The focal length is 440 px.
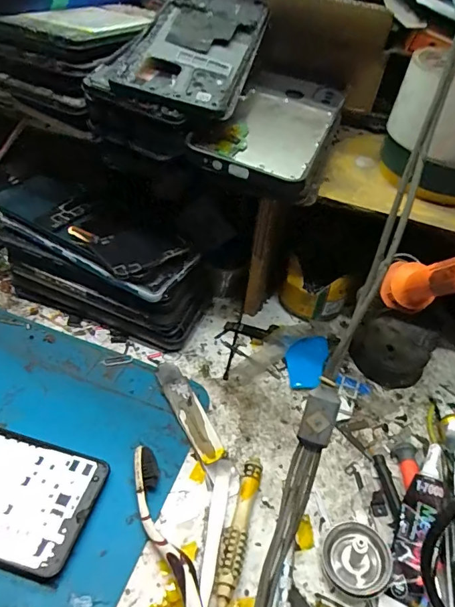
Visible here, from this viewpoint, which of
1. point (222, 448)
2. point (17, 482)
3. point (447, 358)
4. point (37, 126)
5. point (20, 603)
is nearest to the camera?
point (20, 603)

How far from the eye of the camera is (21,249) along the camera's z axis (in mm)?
378

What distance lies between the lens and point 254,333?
0.413 meters

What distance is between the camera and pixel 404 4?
33.1 cm

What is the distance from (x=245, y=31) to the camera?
0.320 metres

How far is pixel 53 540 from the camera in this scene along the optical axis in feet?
0.866

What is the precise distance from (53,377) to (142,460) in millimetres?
114

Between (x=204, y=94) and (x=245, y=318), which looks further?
(x=245, y=318)

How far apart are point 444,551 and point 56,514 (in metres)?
0.247

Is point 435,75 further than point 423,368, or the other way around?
point 423,368

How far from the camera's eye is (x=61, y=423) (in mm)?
329

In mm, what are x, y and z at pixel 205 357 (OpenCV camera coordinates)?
(-19, 48, 389)

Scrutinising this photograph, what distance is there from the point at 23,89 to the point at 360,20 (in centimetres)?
24.7

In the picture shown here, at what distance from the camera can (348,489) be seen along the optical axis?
1.031 feet

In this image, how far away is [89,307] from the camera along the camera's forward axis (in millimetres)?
393

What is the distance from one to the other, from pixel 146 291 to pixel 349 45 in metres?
0.236

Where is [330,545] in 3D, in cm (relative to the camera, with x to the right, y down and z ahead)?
(6.5, 15.4, 27.9)

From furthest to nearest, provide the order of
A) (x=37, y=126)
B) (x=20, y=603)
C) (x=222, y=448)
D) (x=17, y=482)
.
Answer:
(x=37, y=126)
(x=222, y=448)
(x=17, y=482)
(x=20, y=603)

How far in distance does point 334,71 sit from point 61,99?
0.207 m

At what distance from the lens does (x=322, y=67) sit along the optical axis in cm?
33.9

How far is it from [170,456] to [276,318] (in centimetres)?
17.2

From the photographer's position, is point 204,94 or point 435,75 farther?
point 435,75

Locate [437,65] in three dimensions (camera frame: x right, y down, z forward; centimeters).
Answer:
(15.4, -17.5, 32.6)
